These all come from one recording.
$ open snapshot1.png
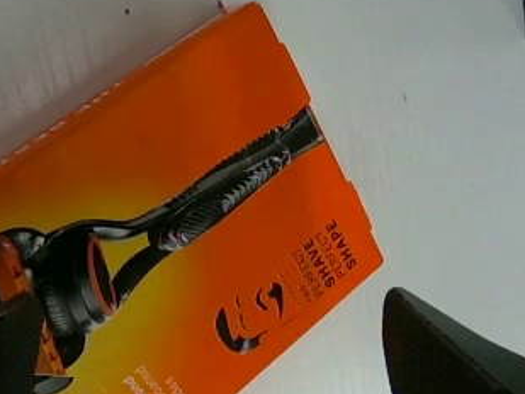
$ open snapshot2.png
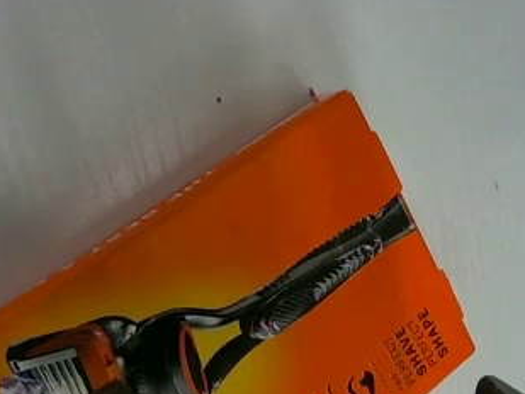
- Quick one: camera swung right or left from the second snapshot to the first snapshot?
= right
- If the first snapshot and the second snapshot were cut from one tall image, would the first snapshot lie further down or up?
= down
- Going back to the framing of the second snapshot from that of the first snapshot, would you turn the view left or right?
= left
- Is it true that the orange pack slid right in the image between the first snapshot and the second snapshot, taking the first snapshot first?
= yes
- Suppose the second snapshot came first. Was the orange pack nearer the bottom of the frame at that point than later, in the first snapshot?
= yes
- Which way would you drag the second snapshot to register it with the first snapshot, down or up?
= up
